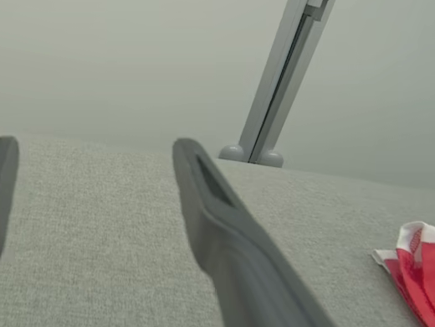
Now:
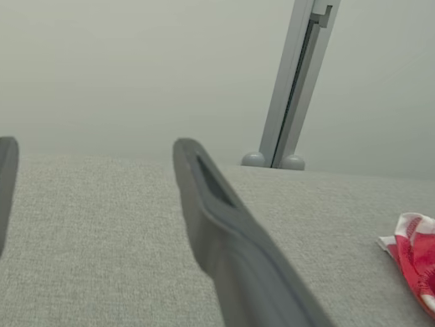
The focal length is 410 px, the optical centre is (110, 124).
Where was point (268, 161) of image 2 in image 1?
[246, 155]
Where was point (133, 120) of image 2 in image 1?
[112, 103]
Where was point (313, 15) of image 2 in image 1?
[307, 7]
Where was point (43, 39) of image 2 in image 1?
[22, 8]
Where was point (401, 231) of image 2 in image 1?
[403, 244]
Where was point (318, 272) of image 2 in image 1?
[309, 286]
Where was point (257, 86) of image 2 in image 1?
[243, 77]
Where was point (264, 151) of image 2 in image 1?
[244, 144]
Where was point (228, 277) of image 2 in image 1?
on the gripper
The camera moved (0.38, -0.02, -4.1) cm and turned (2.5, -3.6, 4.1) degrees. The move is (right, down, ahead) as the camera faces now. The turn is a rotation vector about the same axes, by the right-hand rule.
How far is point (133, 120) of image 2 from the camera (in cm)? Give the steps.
Same point in image 1: (112, 103)
Lens distortion: small
Without the rotation = (112, 103) rotated by (-2.5, 3.6, -4.1) degrees = (137, 120)
Disparity in x = 137 - 133 = 4 px, too small to triangulate
Estimated depth ≈ 71.3 cm
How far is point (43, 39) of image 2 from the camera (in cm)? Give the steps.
Same point in image 1: (22, 8)
Lens distortion: small
Without the rotation = (22, 8) rotated by (-2.5, 3.6, -4.1) degrees = (42, 34)
Disparity in y = 34 - 39 = -5 px, too small to triangulate
Estimated depth ≈ 66.2 cm
